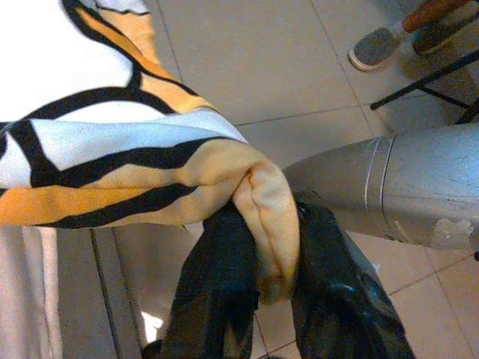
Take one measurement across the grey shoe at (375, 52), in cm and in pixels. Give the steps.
Physical size ~ 10.8 cm
Opposite edges: (363, 37), (383, 61)
Apparent size = sqrt((383 - 363)**2 + (61 - 37)**2) = 31 px
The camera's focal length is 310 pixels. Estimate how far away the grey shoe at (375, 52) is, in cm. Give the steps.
Distance from the camera = focal length * physical size / apparent size = 310 * 10.8 / 31 = 108.0 cm
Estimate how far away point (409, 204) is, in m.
0.214
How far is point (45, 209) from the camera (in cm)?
8.2
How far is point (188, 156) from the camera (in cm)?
7.8
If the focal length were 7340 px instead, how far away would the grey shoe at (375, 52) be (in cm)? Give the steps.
Distance from the camera = focal length * physical size / apparent size = 7340 * 10.8 / 31 = 2557.2 cm
